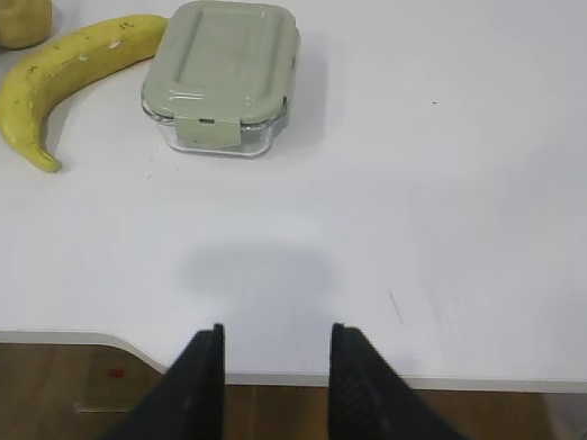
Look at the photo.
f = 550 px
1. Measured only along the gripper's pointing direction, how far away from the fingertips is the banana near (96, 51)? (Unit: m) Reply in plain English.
The axial distance from the jaws to the banana near (96, 51) is 0.390 m.
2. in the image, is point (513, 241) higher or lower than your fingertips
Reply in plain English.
In the image, point (513, 241) appears higher than the fingertips.
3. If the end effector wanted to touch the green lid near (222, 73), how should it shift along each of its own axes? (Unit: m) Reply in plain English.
In gripper coordinates, the offset from the fingertips to the green lid near (222, 73) is 0.032 m left, 0.023 m up and 0.316 m forward.
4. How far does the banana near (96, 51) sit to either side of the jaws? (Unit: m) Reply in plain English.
Measured sideways from the fingers, the position of the banana near (96, 51) is 0.140 m left.
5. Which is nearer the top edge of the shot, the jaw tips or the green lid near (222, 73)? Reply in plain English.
The green lid near (222, 73) is nearer the top of the shot than the jaw tips.
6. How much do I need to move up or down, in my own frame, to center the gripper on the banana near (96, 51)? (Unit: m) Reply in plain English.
According to the wrist camera, the banana near (96, 51) sits relative to the claw's center line at 0.032 m up.
